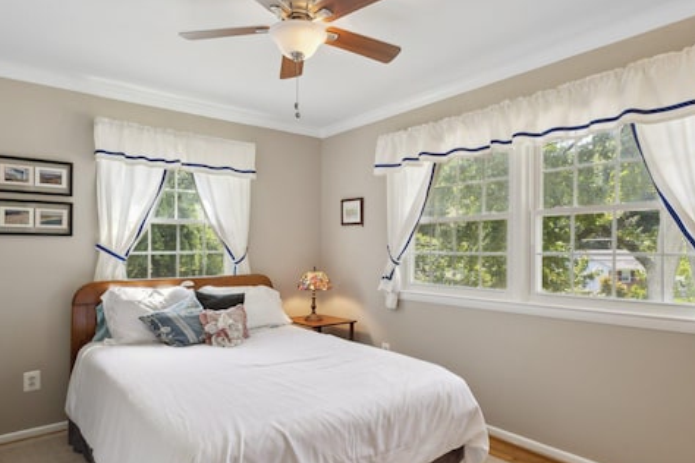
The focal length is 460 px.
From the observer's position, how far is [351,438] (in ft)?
6.12

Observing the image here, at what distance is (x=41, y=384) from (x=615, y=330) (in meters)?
3.74

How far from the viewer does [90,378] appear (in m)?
2.61

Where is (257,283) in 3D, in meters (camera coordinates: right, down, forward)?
(-0.83, 0.48, 4.15)

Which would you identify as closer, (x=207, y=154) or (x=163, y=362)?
(x=163, y=362)

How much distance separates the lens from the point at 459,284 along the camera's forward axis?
3494 mm

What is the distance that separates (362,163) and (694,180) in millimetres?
2561

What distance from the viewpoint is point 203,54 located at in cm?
297

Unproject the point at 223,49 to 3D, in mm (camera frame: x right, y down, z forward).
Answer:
(-772, -1131, 2879)

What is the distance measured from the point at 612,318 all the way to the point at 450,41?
1876 mm

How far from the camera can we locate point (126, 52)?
9.59 feet

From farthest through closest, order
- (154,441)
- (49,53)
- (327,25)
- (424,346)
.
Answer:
(424,346)
(49,53)
(327,25)
(154,441)

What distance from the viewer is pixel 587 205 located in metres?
2.79

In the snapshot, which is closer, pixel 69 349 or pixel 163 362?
pixel 163 362

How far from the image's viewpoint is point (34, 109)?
3170 mm

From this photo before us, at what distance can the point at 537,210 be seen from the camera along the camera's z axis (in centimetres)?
303

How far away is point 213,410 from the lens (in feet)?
5.94

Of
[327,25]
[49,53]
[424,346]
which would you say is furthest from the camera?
[424,346]

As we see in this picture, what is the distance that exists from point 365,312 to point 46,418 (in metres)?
2.58

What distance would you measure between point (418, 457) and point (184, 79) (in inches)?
117

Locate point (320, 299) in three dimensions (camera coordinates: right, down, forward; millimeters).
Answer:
(-279, 704, 4637)

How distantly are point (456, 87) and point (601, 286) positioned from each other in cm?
172
